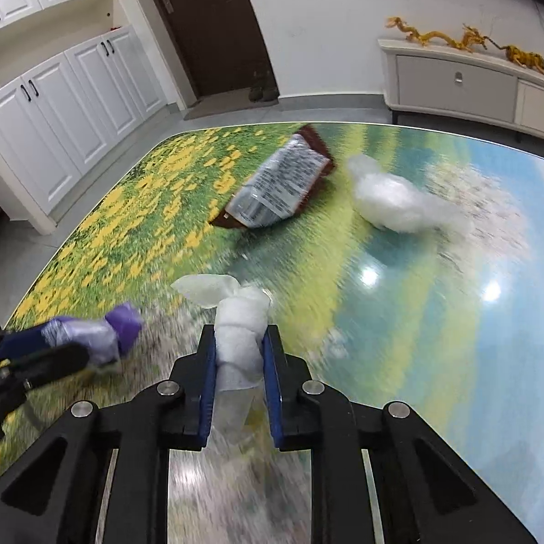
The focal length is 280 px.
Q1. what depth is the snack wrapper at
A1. The snack wrapper sits about 18.8 centimeters away.

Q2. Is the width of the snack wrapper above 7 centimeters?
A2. No.

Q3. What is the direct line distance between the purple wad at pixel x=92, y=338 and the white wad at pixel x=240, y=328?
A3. Approximately 8.3 centimeters.

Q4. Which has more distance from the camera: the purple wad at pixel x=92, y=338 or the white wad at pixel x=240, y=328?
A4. It's the purple wad.

